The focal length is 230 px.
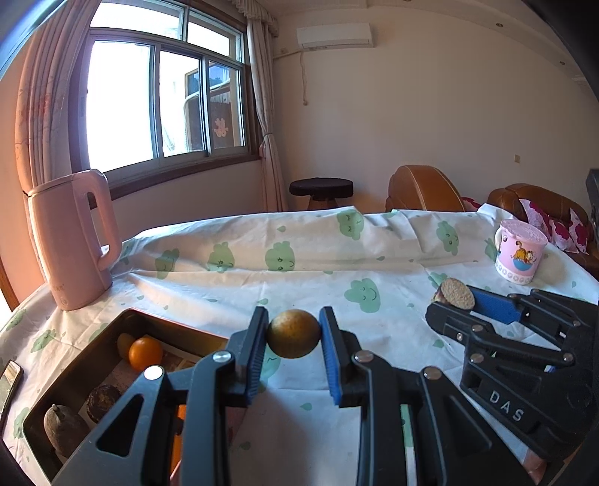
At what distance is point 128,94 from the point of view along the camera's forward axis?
81.8cm

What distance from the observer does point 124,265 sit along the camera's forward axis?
34.4 cm

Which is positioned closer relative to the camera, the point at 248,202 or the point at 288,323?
the point at 288,323

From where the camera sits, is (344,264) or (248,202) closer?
(344,264)

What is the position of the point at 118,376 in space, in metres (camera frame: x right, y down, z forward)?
(-0.174, 0.121, 0.155)

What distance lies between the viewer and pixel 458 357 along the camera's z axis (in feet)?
0.527

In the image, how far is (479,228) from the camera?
329 mm

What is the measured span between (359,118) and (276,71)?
1.098 meters

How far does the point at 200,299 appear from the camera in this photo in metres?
0.268

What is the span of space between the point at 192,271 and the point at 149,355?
17.5 cm

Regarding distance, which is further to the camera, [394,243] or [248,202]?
[248,202]

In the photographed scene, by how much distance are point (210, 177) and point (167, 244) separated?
4.576 feet

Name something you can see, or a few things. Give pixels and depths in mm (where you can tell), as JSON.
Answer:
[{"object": "round brownish-yellow fruit", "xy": [293, 333], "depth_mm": 100}, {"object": "pink cartoon mug", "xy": [519, 252]}, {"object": "dark tray", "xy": [180, 325], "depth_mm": 171}, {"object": "pink kettle", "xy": [72, 238]}]

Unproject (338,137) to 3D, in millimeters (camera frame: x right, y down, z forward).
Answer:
(473, -1235, 2132)

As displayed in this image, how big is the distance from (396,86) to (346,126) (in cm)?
73.0

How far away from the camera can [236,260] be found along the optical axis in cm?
33.9

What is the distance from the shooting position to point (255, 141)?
2.082 m

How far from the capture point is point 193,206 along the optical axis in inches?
56.47
